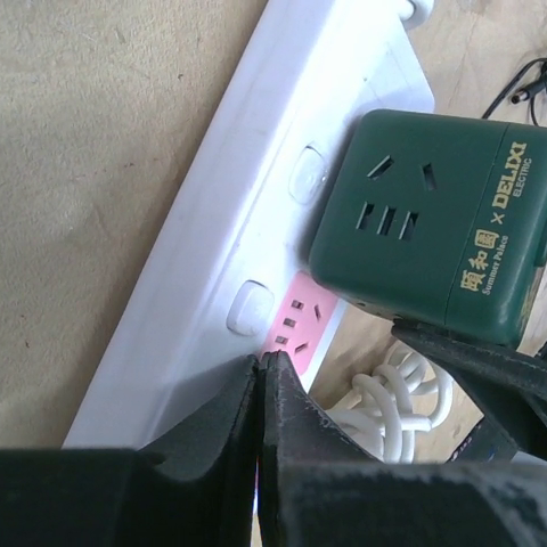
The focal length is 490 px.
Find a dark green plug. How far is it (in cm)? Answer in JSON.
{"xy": [438, 227], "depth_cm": 12.5}
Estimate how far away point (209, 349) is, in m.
0.131
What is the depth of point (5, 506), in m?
0.031
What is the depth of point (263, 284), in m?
0.139
